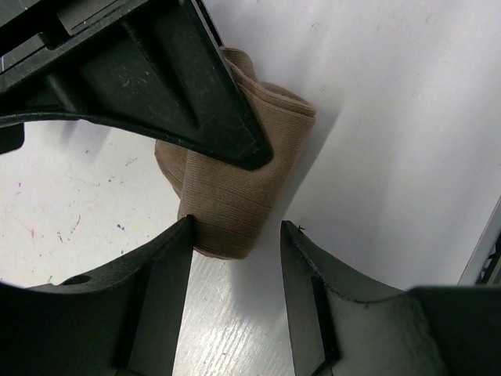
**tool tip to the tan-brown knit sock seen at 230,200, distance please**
0.014m

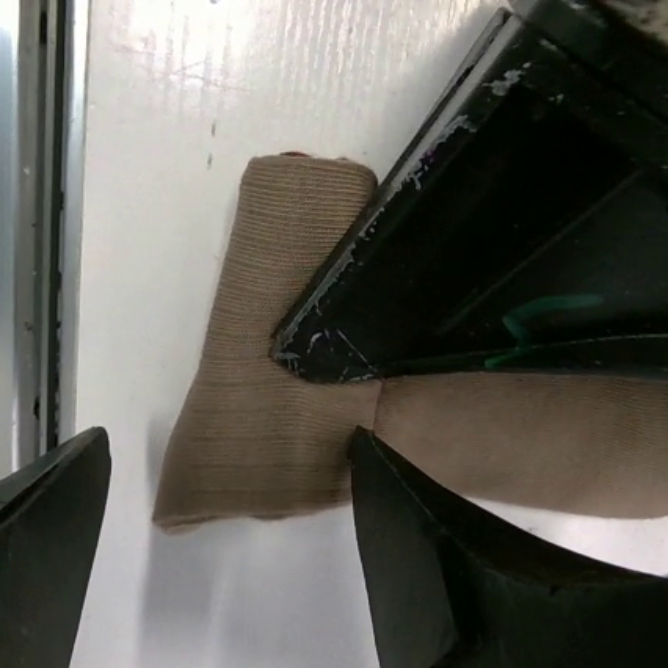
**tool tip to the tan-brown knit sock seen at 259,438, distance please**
0.014m

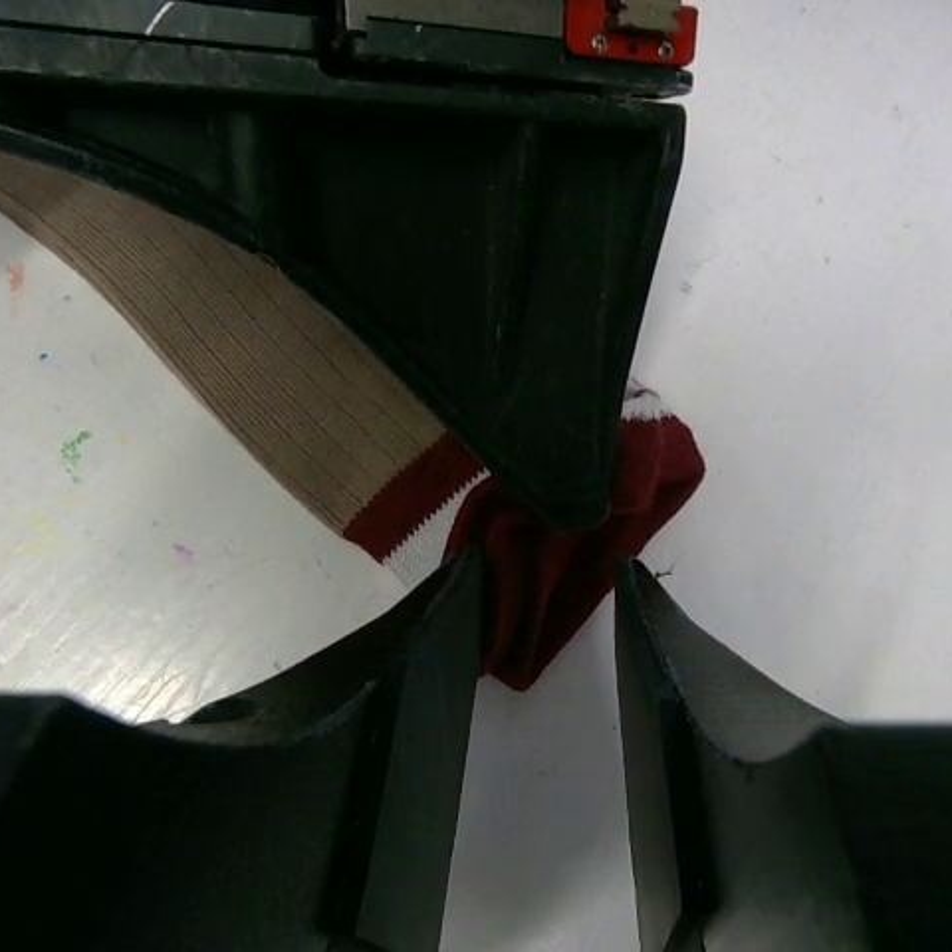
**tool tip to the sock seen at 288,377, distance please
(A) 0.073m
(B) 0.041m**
A

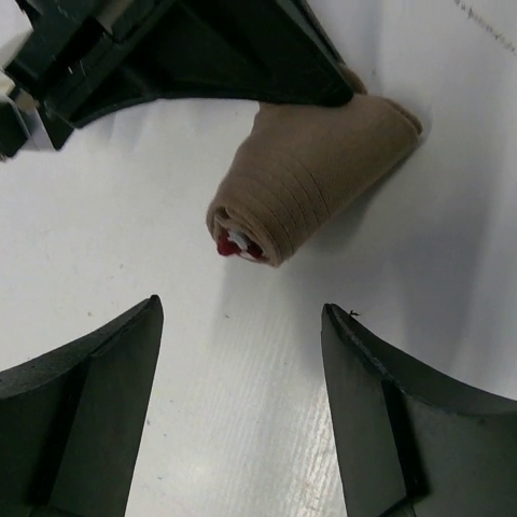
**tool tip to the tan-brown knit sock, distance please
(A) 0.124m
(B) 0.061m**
B

